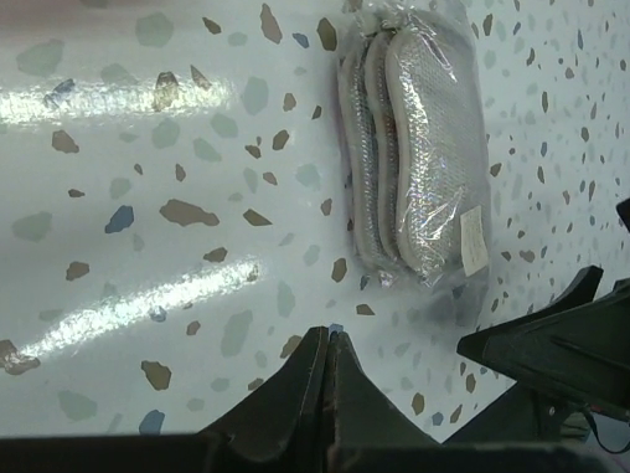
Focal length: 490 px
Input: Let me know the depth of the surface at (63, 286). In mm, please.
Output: 219 millimeters
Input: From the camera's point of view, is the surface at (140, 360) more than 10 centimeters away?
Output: Yes
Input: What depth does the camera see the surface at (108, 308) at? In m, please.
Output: 0.231 meters
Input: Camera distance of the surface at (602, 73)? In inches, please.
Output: 21.2 inches
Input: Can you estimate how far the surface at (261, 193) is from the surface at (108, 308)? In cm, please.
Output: 9.9 centimeters
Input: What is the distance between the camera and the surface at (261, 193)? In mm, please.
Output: 276 millimeters
